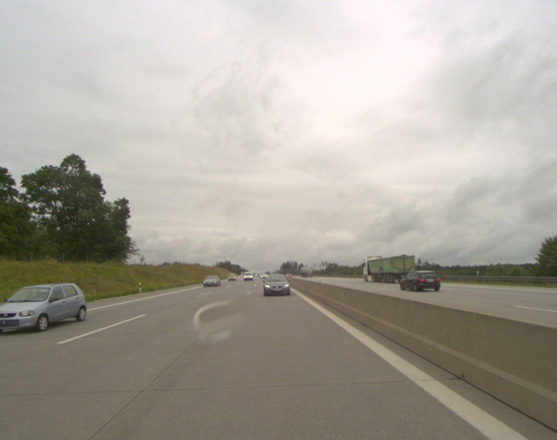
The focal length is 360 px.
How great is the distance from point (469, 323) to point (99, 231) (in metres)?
54.9

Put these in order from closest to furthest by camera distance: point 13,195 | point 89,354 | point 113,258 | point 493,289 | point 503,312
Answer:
point 89,354
point 503,312
point 493,289
point 13,195
point 113,258

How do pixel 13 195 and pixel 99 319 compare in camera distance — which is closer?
pixel 99 319

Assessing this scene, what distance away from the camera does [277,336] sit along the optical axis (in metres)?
8.94

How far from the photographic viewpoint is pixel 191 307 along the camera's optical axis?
17742 millimetres

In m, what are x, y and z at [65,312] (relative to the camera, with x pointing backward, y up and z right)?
(-11.60, -3.14, -7.18)

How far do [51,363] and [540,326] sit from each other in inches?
510

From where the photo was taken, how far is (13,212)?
122 ft

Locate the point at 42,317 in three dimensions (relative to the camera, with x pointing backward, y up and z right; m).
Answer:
(-10.39, -2.95, -7.14)

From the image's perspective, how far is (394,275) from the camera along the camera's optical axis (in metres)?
43.3

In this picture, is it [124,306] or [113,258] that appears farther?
[113,258]

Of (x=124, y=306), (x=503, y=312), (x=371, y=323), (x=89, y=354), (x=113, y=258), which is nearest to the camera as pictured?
(x=89, y=354)

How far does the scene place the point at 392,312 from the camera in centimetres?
765

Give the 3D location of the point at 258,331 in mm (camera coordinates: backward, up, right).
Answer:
(-9879, -3206, -567)

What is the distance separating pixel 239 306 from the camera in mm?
17067

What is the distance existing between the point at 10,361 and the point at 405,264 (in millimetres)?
39261

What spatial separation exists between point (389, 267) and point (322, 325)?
1452 inches

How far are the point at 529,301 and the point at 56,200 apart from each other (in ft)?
198

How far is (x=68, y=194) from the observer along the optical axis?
181ft

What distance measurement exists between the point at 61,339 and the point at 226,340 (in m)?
4.90

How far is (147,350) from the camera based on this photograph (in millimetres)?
7709

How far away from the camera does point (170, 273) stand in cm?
6642
